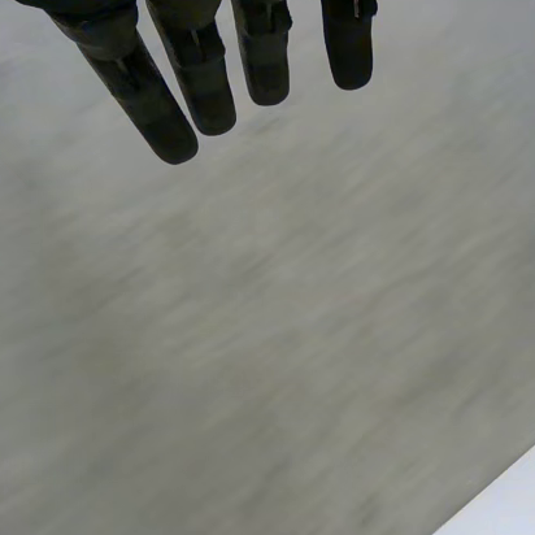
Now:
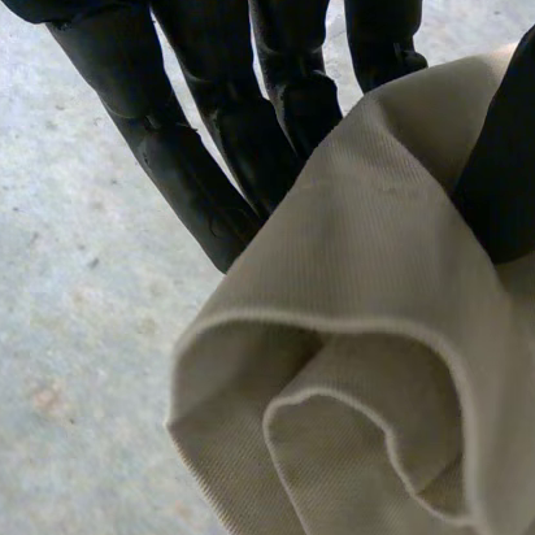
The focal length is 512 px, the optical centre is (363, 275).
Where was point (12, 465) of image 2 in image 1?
out of view
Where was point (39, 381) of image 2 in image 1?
out of view
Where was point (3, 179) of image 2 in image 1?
out of view
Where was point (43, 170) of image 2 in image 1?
out of view
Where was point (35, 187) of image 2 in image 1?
out of view
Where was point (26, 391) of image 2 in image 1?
out of view
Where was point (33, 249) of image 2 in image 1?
out of view
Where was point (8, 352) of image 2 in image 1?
out of view
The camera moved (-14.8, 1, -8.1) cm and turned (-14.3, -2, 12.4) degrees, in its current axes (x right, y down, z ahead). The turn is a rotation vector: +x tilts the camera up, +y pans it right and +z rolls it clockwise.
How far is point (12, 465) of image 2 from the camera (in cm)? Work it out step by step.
Same point in image 1: out of view, so can't triangulate
Estimated depth ≈ 50.3 cm
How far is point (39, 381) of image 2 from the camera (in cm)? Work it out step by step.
Same point in image 1: out of view, so can't triangulate
Estimated depth ≈ 52.2 cm
